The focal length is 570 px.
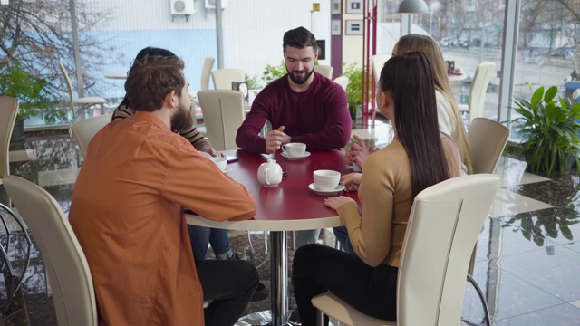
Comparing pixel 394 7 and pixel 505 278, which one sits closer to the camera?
pixel 505 278

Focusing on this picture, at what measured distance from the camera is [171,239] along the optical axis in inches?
70.4

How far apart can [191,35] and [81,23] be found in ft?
5.16

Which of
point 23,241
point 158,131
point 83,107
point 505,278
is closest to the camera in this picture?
point 158,131

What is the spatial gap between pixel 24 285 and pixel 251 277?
1713 millimetres

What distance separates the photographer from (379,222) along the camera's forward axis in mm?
1680

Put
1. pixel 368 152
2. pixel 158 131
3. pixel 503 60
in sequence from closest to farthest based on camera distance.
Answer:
1. pixel 158 131
2. pixel 368 152
3. pixel 503 60

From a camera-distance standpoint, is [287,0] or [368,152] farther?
[287,0]

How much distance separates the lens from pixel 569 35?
19.1ft

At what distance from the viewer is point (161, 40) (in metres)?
8.42

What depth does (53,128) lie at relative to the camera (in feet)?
25.8

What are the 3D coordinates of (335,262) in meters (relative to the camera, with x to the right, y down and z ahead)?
(0.16, 0.35, 1.97)

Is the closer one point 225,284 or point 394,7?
point 225,284

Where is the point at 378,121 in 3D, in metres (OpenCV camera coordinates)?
(1.28, -0.60, 8.17)

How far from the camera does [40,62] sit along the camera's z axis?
7.72 m

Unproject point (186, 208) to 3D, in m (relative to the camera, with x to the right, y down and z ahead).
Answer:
(-0.35, 0.16, 1.93)

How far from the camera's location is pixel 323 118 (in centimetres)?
307

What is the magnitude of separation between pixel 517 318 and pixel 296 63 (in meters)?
1.68

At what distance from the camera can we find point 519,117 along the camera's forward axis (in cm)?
605

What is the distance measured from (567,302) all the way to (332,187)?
1616 mm

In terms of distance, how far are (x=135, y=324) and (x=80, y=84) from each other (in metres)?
6.95

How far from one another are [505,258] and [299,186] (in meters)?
1.80

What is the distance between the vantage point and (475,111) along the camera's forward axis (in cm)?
609
